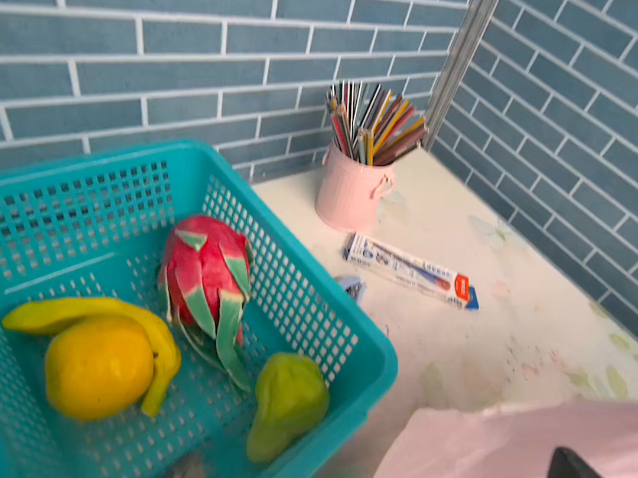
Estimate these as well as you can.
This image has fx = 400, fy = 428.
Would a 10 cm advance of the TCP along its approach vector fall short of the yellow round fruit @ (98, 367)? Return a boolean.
true
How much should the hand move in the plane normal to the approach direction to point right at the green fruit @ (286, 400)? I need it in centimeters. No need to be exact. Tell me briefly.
Go 7 cm to the left and 18 cm down.
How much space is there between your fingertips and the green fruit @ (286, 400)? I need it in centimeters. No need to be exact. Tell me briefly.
About 27 cm straight-line.
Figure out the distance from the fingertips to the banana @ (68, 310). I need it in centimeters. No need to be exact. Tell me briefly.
Approximately 39 cm.
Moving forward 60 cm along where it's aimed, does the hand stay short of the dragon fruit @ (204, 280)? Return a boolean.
false
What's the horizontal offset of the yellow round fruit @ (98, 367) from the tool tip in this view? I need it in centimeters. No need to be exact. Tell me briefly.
21 cm to the left.
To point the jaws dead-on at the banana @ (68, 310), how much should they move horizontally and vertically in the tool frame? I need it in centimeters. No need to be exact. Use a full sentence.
Move the gripper 28 cm to the left and 13 cm down.
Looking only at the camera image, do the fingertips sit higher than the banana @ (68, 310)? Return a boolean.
False.
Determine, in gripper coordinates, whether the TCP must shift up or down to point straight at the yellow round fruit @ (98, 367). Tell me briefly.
Move down.
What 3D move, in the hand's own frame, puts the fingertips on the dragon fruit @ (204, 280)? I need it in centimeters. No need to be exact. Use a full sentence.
The gripper should go 15 cm to the left, 11 cm down and 26 cm forward.
